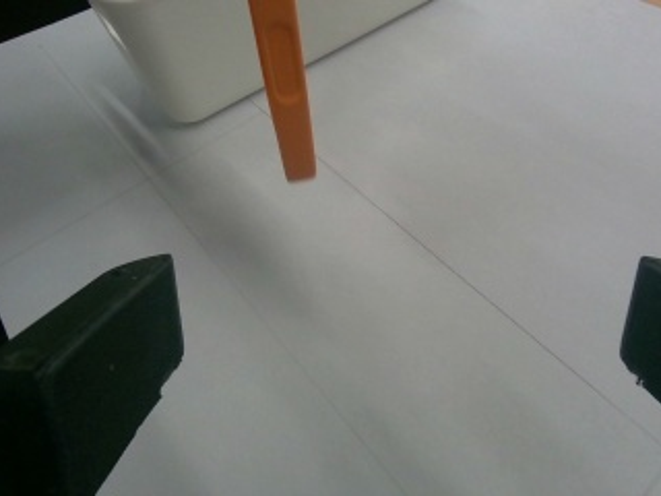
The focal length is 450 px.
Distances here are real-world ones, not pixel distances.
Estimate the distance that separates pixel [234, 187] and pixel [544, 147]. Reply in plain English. Roughly 198 mm.
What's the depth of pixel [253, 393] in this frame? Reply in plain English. Estimated at 214 mm.
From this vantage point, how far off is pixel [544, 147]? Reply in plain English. Close to 275 mm.
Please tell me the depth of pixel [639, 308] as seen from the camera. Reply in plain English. Somewhere near 81 mm.
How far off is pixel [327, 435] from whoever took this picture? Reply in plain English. Roughly 199 mm.
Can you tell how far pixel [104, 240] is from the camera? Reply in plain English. I'd say 279 mm.
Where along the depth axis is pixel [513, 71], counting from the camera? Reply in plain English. 319 mm, roughly.
